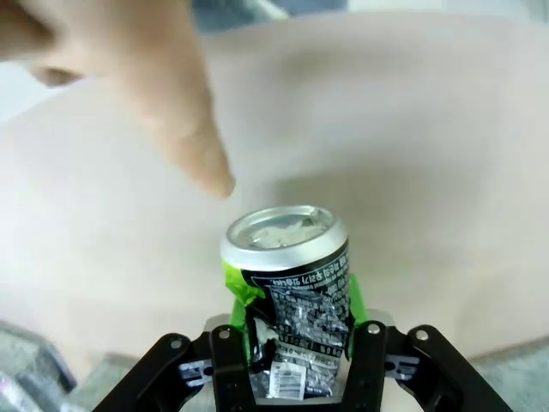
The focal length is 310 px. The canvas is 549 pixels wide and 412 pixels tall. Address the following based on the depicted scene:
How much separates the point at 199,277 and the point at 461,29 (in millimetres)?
231

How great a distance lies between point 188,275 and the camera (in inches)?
8.52

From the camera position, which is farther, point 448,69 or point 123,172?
point 123,172

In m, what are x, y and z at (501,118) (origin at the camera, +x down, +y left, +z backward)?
(-0.055, -0.132, -0.142)

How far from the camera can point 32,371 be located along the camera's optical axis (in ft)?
0.85

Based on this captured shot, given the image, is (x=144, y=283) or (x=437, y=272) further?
(x=144, y=283)

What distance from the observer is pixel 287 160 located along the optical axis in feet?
0.58

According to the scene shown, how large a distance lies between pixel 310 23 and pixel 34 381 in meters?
0.44

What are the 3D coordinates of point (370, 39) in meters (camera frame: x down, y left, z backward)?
(-0.093, -0.052, -0.147)

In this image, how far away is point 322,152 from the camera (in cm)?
17.2

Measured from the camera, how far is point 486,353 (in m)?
0.19

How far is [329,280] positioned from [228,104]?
117 mm

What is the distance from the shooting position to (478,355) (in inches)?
7.50

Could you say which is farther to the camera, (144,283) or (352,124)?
(144,283)

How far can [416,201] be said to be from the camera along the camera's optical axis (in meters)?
0.17

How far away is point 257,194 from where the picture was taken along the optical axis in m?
0.19

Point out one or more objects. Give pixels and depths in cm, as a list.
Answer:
- crushed black can (292, 284): 10.7 cm
